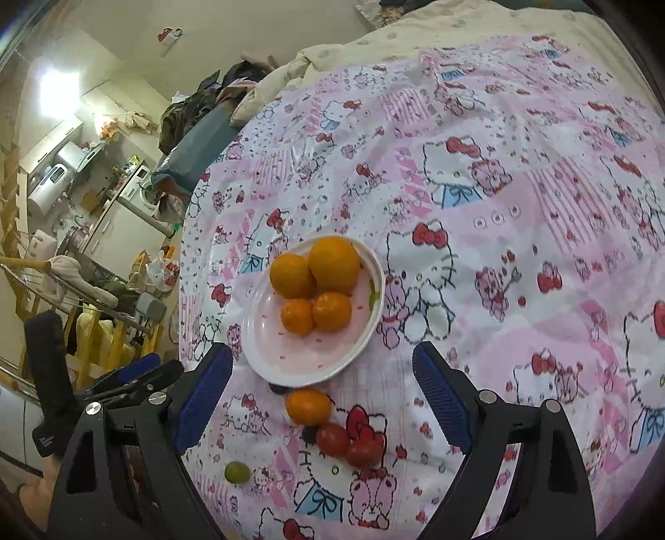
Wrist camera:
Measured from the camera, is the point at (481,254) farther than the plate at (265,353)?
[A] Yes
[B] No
B
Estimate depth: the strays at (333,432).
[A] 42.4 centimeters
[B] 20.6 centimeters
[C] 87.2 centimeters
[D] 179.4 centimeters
B
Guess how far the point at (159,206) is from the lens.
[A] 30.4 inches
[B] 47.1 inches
A
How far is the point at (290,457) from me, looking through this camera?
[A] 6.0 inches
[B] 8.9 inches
B
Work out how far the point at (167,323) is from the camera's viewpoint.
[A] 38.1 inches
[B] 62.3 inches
B
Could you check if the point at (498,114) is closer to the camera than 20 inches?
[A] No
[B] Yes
B
